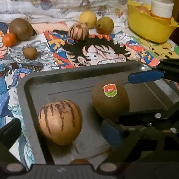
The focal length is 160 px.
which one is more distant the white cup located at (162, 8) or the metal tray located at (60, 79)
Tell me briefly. Probably the white cup.
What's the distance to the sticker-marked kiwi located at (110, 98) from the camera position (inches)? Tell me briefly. I'd say 9 in.
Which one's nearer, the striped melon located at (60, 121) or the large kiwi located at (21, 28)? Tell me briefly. The striped melon is closest.
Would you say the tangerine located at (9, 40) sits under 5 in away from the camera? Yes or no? no
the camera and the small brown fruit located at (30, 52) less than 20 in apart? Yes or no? yes
